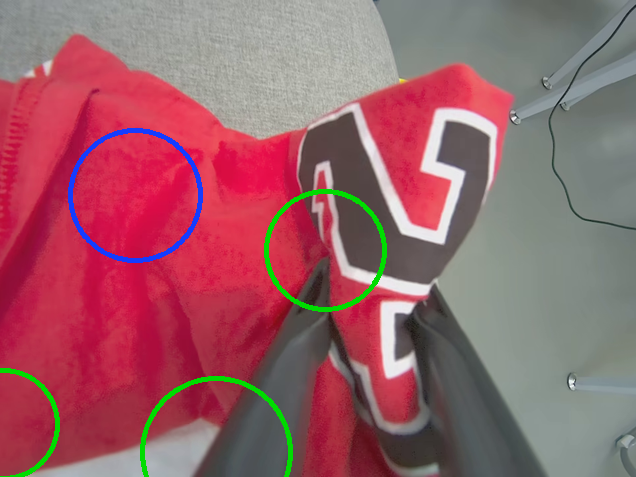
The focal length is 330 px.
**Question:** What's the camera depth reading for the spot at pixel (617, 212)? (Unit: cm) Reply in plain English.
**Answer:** From the viewpoint of this photo, the spot at pixel (617, 212) is 93.3 cm away.

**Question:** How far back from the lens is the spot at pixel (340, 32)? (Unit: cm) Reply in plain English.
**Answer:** The depth of the spot at pixel (340, 32) is 23.9 cm.

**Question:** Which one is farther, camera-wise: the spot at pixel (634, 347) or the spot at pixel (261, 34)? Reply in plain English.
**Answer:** Of the spot at pixel (634, 347) and the spot at pixel (261, 34), the one sitting further away is the spot at pixel (634, 347).

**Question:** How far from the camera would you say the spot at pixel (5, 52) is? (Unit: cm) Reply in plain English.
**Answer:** From the lens, the spot at pixel (5, 52) is about 15.1 cm away.

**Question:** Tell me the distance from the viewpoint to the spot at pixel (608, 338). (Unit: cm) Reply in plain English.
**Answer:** The spot at pixel (608, 338) has a depth from the camera of 85.9 cm.

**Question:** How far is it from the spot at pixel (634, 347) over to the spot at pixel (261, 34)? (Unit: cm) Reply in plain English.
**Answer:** Straight-line distance, the spot at pixel (634, 347) to the spot at pixel (261, 34): 128.5 cm.

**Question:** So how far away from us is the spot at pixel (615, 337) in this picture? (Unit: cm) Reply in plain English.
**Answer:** From the lens, the spot at pixel (615, 337) is about 86.5 cm away.

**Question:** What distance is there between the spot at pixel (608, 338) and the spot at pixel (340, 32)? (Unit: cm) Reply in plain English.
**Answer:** The estimated distance from the spot at pixel (340, 32) to the spot at pixel (608, 338) is 114.2 cm.

